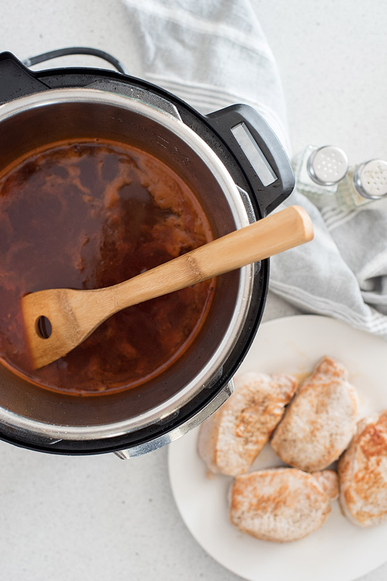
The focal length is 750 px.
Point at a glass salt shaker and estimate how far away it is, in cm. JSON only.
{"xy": [320, 173], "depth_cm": 71.2}
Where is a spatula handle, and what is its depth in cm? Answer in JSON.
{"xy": [216, 258], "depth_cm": 50.1}
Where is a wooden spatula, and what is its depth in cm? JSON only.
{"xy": [152, 283], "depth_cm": 53.8}
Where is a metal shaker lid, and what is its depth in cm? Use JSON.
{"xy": [327, 165], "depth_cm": 71.5}
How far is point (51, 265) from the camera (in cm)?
60.5
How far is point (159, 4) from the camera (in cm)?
72.2
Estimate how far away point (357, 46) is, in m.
0.778
